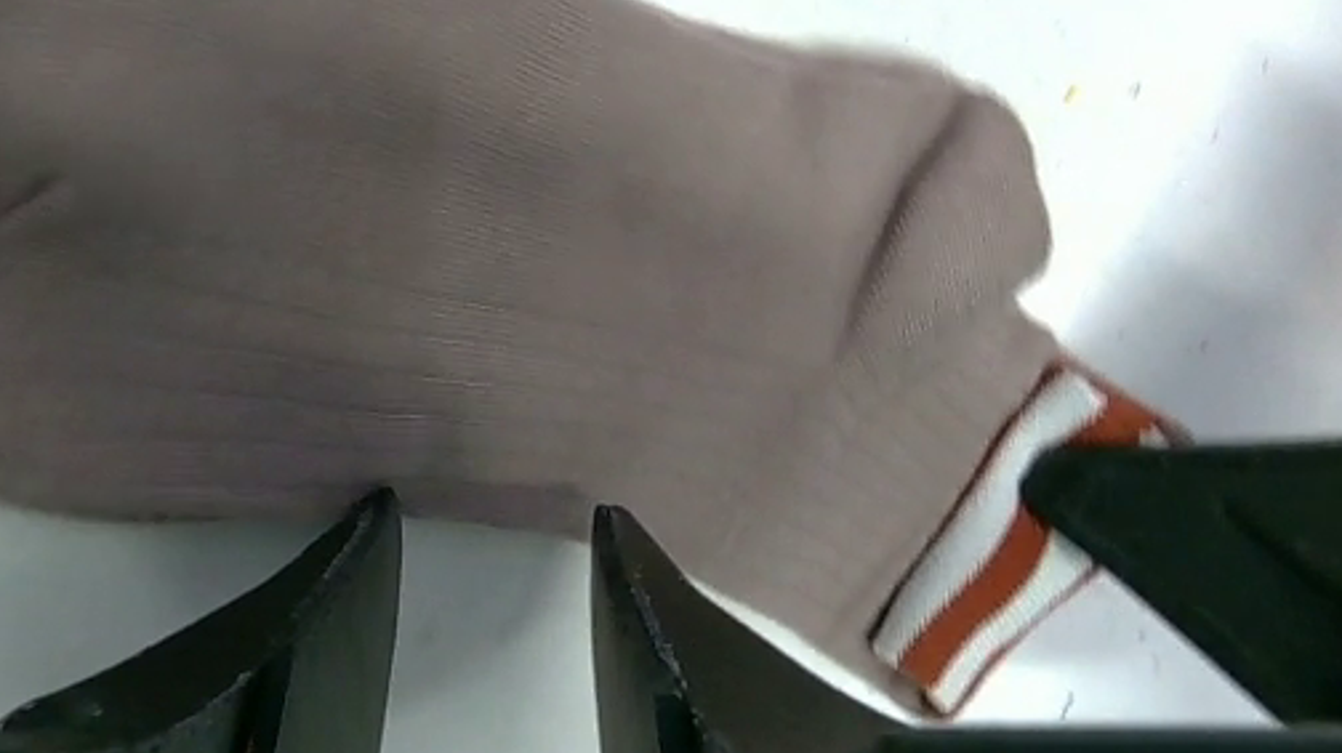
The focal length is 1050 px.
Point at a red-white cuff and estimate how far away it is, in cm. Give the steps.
Pixel: (997, 568)
Edges: (960, 506), (1080, 584)
Size in pixels = √((1080 - 960)² + (584 - 506)²) = 143 px
Physical size ≈ 2.9 cm
Distance = focal length · physical size / size in pixels = 1050 · 2.9 / 143 = 21.3 cm
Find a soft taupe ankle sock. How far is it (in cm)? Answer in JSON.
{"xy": [193, 168], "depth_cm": 12.1}
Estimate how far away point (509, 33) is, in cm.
13.5
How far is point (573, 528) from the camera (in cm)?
17.2
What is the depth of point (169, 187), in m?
0.12
